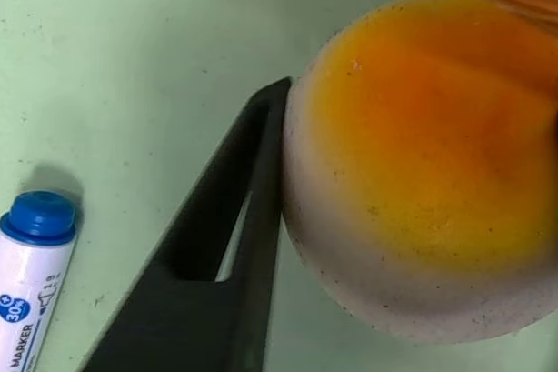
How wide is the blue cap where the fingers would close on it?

0.6 inches

